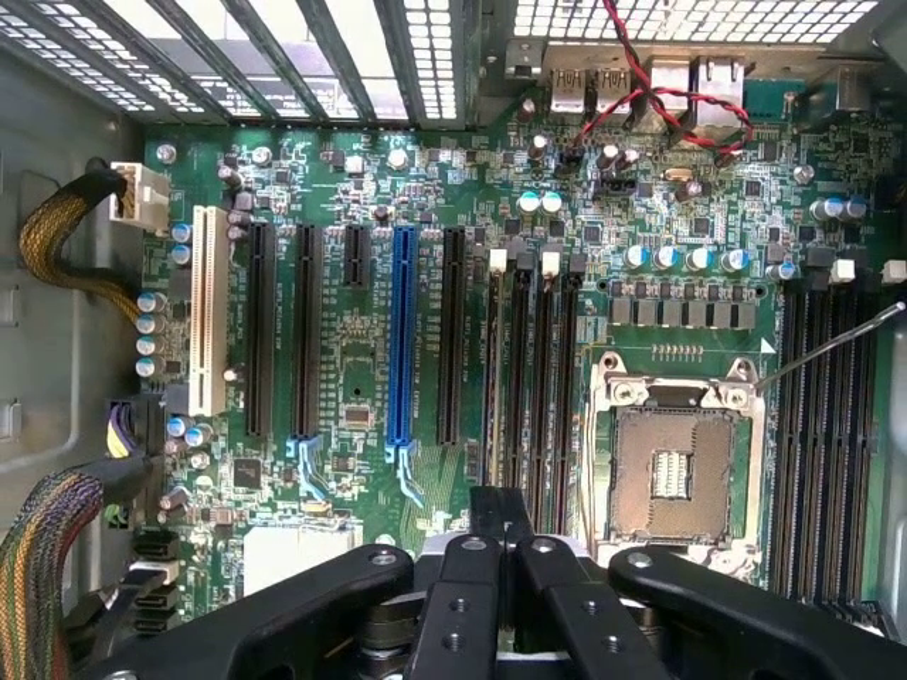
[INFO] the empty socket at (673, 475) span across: 4.8 centimeters
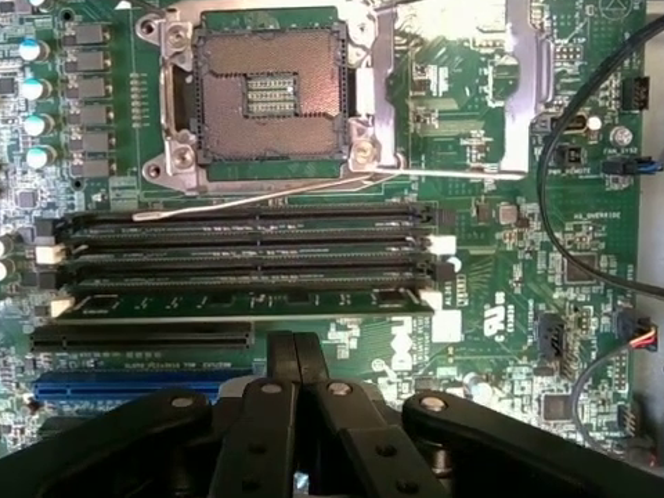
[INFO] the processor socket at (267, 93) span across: 5.7 centimeters
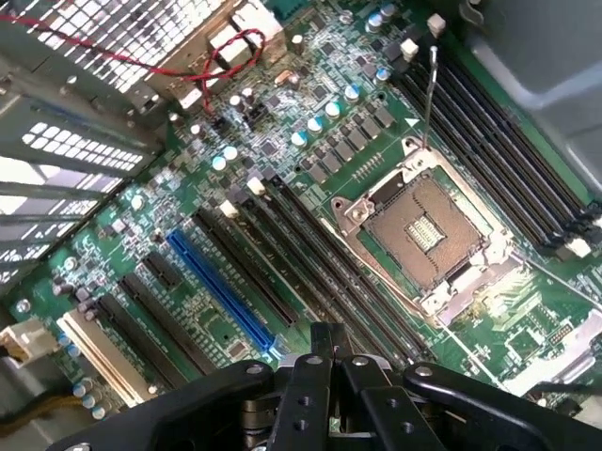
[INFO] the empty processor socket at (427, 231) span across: 5.7 centimeters
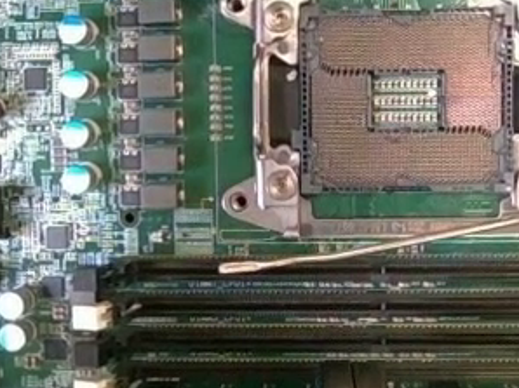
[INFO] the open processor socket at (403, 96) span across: 5.9 centimeters
